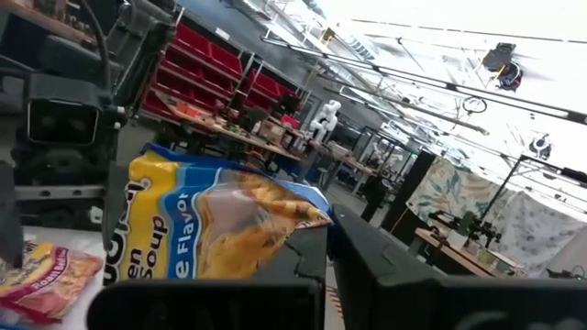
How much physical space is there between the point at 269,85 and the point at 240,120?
1549 millimetres

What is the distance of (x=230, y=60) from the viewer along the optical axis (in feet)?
14.56

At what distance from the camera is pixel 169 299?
0.04 m

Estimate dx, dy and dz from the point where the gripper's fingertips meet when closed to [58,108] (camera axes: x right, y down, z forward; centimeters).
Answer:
(-18.8, -6.2, 11.0)

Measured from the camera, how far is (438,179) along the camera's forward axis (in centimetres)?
425.7

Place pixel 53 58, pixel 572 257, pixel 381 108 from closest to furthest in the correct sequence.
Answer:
pixel 53 58, pixel 572 257, pixel 381 108

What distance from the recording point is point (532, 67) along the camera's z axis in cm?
338.8

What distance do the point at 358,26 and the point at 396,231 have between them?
3330 mm

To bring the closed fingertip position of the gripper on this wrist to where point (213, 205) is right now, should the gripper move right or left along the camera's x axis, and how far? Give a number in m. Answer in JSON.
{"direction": "left", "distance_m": 0.040}

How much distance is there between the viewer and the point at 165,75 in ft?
12.45

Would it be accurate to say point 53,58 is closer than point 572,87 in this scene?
Yes

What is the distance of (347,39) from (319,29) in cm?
51.5

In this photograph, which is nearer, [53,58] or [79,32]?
[53,58]

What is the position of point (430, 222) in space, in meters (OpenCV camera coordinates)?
(1.303, 0.535, 2.832)

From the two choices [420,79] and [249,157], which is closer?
[249,157]

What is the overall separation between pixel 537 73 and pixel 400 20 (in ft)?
5.99

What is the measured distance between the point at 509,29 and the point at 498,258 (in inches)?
100.43

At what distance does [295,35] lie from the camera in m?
5.27

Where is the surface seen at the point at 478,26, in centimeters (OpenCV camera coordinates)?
(219.7, -168.2, 351.4)

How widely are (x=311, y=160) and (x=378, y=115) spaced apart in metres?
2.22

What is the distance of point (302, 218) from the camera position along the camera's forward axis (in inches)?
3.70

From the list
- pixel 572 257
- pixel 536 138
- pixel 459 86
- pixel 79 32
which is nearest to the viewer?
pixel 79 32

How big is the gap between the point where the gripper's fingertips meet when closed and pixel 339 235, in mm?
26

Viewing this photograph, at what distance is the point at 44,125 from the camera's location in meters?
0.22

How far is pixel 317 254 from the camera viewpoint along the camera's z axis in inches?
2.66

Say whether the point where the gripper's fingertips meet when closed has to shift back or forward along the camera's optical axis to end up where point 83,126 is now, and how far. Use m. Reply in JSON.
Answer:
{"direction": "forward", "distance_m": 0.127}

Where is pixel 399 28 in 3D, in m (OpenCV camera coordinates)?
(1.552, -2.042, 4.370)
